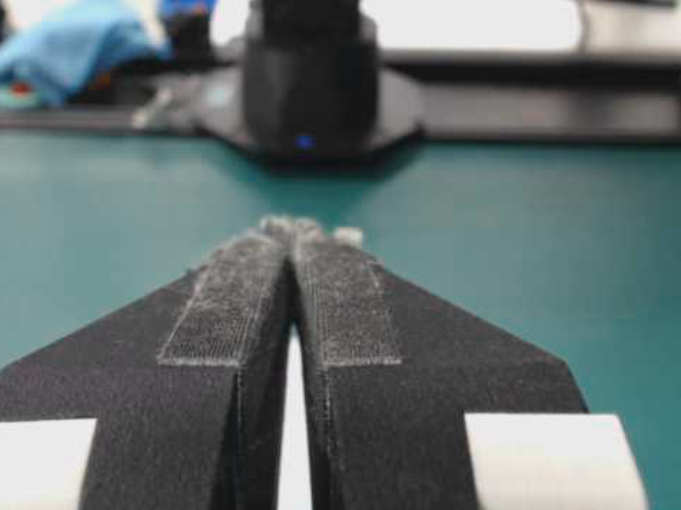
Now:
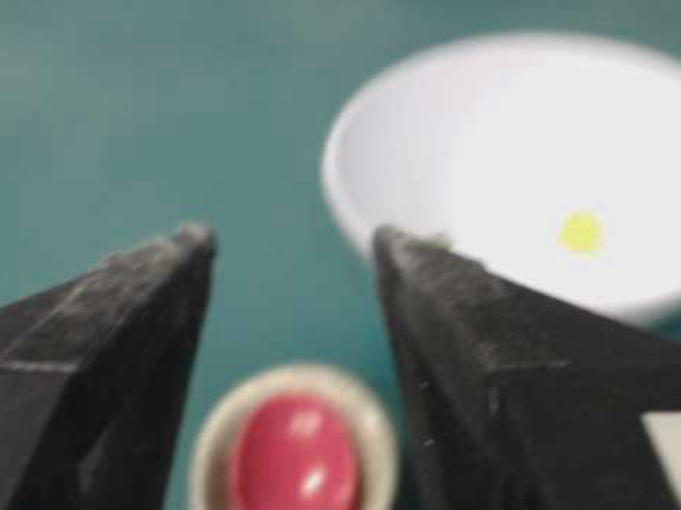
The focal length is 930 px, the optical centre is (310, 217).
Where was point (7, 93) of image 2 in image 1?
out of view
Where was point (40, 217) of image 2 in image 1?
out of view
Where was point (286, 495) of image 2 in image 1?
out of view
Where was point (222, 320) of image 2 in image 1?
out of view
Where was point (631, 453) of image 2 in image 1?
on the gripper
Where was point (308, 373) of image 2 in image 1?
out of view
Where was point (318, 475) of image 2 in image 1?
out of view
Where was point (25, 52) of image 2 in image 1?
out of view
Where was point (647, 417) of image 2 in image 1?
on the gripper
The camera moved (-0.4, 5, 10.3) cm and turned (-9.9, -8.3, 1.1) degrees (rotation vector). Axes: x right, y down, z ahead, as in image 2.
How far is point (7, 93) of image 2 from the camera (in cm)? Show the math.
In image 1: out of view, so can't triangulate
Estimated depth: about 52.8 cm
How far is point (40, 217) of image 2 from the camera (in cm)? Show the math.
In image 1: out of view, so can't triangulate
Estimated depth: about 43.7 cm
